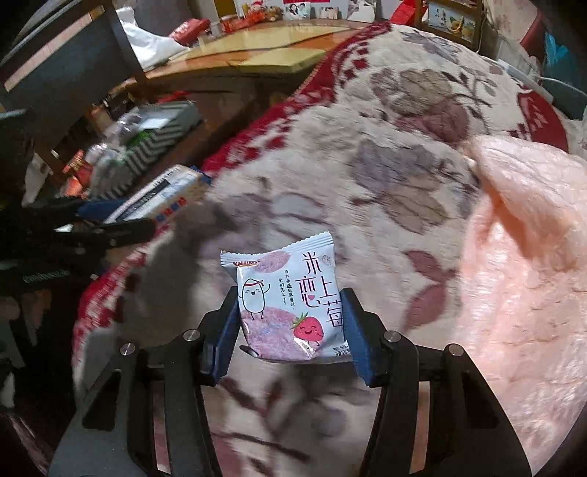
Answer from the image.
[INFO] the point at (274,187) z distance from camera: 23 centimeters
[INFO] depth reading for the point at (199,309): 17 centimeters
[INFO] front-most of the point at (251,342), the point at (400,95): The point at (251,342)
